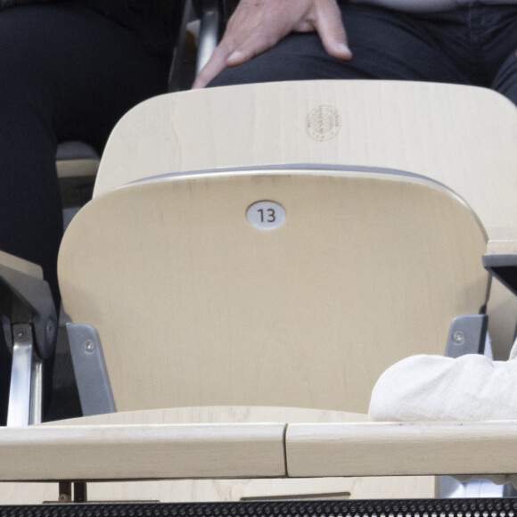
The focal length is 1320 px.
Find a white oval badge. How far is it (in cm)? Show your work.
Position in the image: (266, 215)
Edge pixels: (246, 214), (284, 216)
Size in the image = sqrt((284 - 246)^2 + (216 - 214)^2) = 38 px
Real size: about 4.0 cm
Depth = focal length * real size / size in the image = 1320 * 4.0 / 38 = 138.9 cm
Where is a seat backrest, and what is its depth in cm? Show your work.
Position in the image: (269, 283)
Edge pixels: (62, 297), (480, 268)
Size in the image = sqrt((480 - 62)^2 + (297 - 268)^2) = 419 px
Real size: about 44.7 cm
Depth = focal length * real size / size in the image = 1320 * 44.7 / 419 = 140.8 cm
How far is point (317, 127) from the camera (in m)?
1.840
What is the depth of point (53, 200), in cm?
179.9
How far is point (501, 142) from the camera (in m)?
1.757
